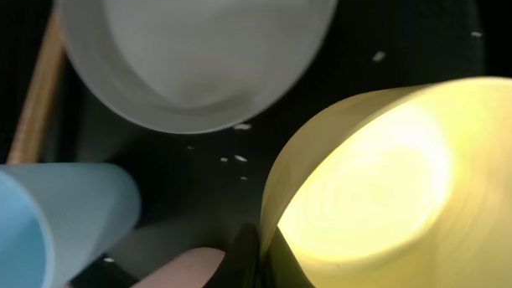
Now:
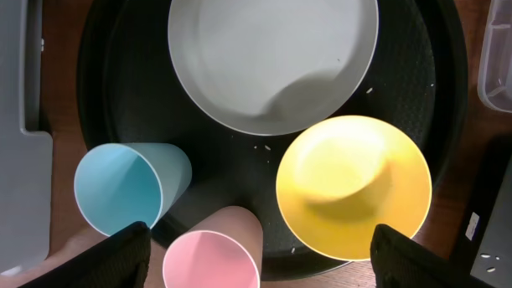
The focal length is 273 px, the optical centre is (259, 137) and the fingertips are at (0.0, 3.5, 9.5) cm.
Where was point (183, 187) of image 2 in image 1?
[116, 231]
